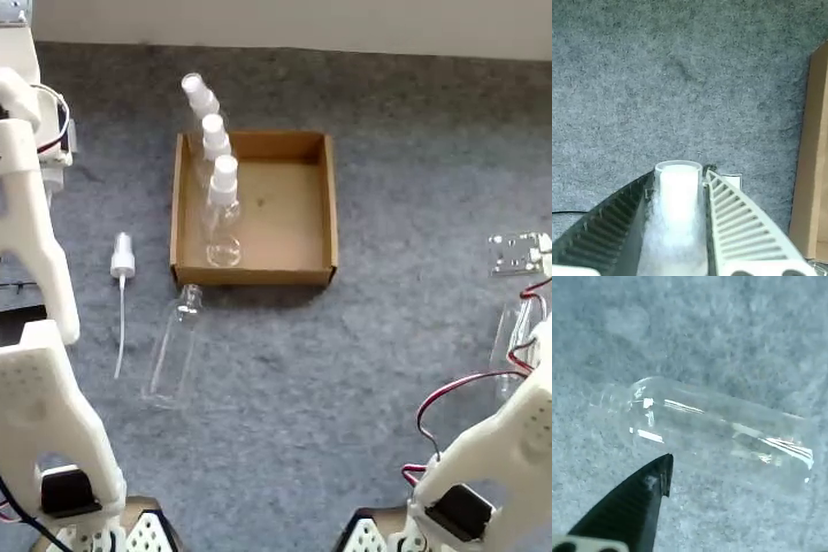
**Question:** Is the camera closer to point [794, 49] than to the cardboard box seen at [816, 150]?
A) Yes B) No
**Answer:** B

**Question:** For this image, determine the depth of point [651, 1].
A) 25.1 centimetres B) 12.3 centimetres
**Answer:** A

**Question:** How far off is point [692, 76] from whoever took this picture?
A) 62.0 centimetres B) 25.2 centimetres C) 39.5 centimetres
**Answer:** B

